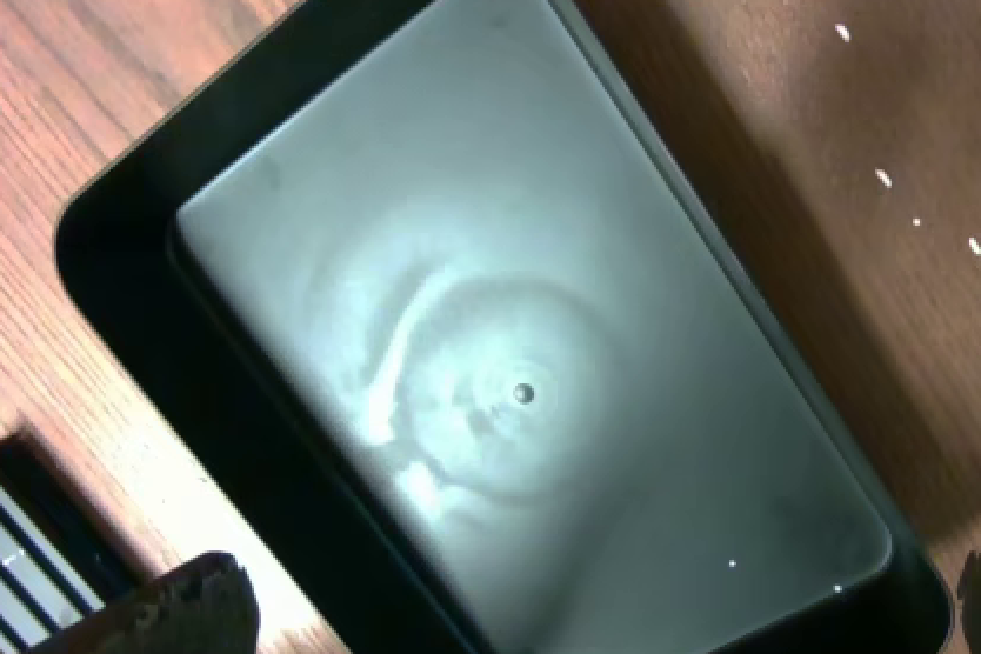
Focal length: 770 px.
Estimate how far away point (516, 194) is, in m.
0.257
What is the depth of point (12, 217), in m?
0.289
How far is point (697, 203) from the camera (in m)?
0.232
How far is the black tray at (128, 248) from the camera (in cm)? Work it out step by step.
Real size ≈ 18.7 cm
Opposite edges: (269, 546), (729, 248)
Size in the image = sqrt((729 - 269)^2 + (546 - 248)^2) = 548 px
Depth = focal length * real size / size in the image = 770 * 18.7 / 548 = 26.3 cm
